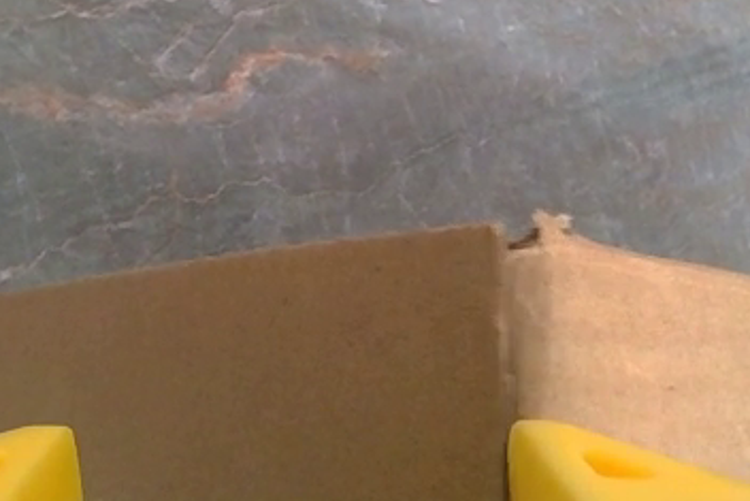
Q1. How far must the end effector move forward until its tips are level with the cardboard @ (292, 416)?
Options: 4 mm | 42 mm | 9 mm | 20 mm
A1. 20 mm

